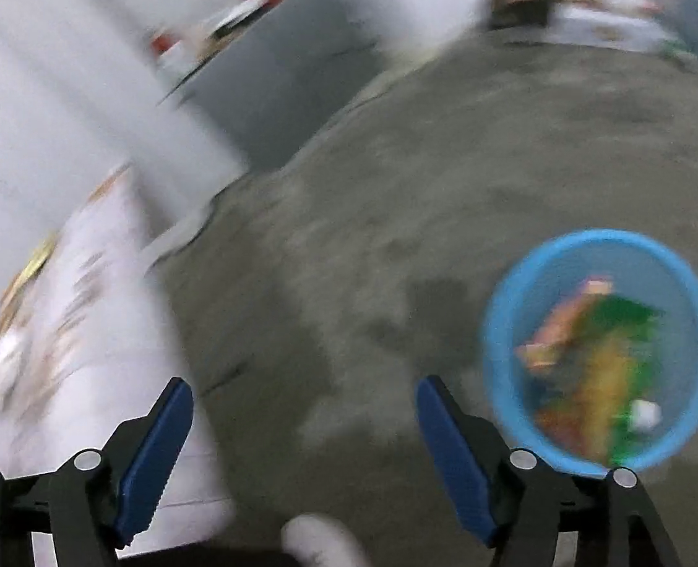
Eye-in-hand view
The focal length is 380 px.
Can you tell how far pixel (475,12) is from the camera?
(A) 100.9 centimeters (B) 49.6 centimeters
(A) 100.9 centimeters
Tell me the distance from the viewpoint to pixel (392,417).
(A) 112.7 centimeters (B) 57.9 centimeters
(B) 57.9 centimeters
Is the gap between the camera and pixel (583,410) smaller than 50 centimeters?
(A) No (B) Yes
(B) Yes
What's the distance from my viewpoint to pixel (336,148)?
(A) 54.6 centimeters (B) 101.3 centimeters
(B) 101.3 centimeters
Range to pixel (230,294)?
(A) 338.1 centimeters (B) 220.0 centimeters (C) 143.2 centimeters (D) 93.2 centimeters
(D) 93.2 centimeters
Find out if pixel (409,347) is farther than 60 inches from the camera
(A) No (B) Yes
(A) No
